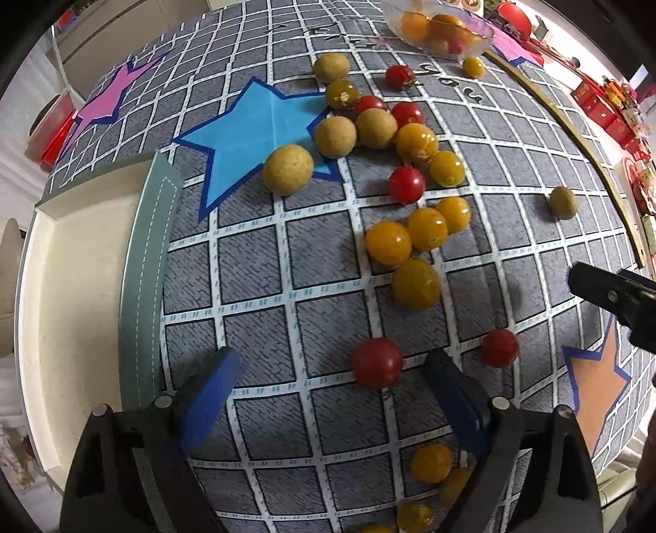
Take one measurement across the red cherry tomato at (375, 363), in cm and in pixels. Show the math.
Physical size ≈ 2.1 cm
Endpoints: (352, 369), (402, 357)
Size in the image = √((402 − 352)² + (369 − 357)²) = 51 px
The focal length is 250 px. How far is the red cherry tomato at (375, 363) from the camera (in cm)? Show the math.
Distance = focal length × physical size ÷ size in the image = 250 × 2.1 ÷ 51 = 10.3 cm
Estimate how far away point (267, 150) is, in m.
0.130
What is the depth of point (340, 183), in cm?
12.4
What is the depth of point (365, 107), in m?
0.124
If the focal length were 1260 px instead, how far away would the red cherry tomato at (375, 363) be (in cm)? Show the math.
Distance = focal length × physical size ÷ size in the image = 1260 × 2.1 ÷ 51 = 51.9 cm
